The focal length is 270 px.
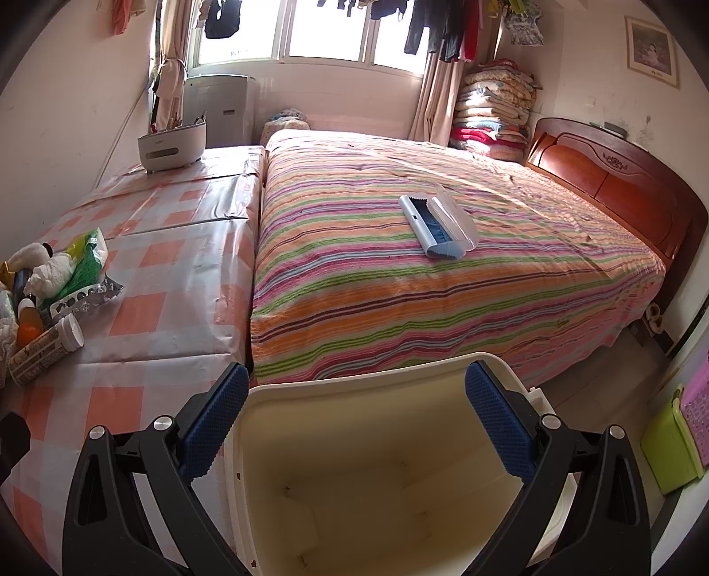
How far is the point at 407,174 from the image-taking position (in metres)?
0.625

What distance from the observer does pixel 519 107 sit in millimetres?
1750

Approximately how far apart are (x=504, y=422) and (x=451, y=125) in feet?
9.495

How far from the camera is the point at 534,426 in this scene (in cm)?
6.1

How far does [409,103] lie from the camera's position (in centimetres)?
227.0

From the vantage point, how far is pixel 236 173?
534 millimetres

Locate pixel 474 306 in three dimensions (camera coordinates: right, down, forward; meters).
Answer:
(0.139, 0.018, 0.298)

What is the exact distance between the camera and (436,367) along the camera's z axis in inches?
7.52

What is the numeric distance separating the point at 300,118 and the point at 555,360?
2.407 meters

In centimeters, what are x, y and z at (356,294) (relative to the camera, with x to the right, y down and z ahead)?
(0.0, 0.3, 26.1)

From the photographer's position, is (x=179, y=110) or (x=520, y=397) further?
(x=179, y=110)

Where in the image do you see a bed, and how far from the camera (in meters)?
(420, 274), 0.293 meters

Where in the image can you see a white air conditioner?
(220, 107)

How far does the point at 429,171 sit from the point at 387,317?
62.2 cm

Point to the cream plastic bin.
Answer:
[355, 509]

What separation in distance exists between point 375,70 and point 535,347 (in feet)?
8.971

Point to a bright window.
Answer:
(327, 32)

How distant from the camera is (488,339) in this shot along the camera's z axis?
340 millimetres

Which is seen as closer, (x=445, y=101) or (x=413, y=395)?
(x=413, y=395)

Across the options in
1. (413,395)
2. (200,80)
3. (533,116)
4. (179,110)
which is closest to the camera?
(413,395)

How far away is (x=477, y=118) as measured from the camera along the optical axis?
1.952 metres
